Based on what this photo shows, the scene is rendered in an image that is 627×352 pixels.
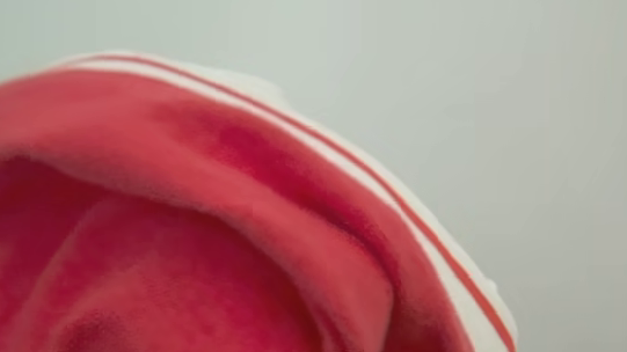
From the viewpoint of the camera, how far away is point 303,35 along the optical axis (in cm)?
61.6

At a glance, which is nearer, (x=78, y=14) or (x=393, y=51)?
(x=393, y=51)

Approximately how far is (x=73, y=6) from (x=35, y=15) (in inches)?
2.15

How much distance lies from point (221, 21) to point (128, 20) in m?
0.114

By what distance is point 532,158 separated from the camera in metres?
0.563

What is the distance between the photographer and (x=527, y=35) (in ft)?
1.816

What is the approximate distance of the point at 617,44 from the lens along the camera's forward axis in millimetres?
532

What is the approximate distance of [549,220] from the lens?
564mm

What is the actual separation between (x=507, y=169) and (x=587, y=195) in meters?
0.081

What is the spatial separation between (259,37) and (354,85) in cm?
11.3

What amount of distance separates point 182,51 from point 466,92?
30.8 cm

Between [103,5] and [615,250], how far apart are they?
0.608 m

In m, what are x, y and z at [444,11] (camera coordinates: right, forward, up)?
(0.124, 0.573, 0.154)

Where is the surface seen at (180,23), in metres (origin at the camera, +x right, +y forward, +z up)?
(-0.145, 0.654, 0.161)

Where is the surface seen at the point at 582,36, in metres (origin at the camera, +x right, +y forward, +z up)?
(0.245, 0.540, 0.126)

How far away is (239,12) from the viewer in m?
0.633

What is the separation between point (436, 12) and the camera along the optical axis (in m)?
0.576

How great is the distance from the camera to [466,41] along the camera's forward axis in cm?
57.1

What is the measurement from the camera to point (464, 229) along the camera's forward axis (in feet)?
1.934
